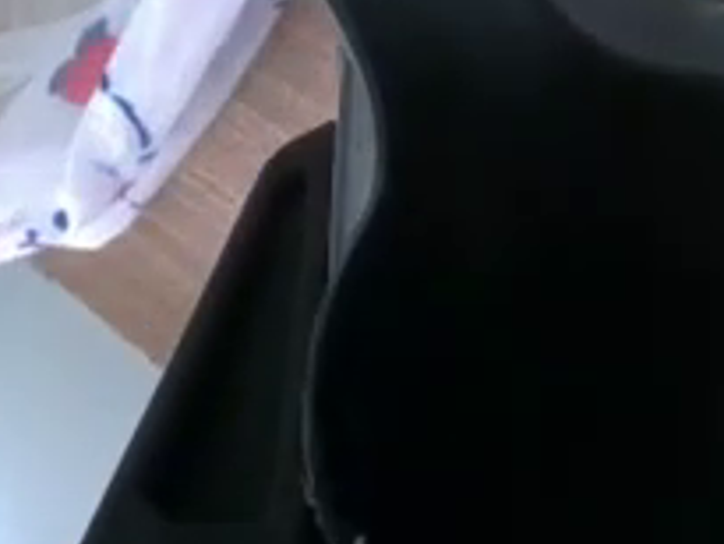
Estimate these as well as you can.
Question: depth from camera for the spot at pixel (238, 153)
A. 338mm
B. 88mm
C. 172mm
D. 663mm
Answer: A

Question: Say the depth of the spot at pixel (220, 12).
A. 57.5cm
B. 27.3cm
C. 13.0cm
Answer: B

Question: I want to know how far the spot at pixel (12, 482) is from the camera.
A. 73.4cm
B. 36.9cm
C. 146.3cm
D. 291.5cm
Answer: C

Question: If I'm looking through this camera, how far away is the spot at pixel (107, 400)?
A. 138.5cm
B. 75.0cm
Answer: A

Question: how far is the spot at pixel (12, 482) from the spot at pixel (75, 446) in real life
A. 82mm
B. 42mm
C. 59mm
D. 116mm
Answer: D

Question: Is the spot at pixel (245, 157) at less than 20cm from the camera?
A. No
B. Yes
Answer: A

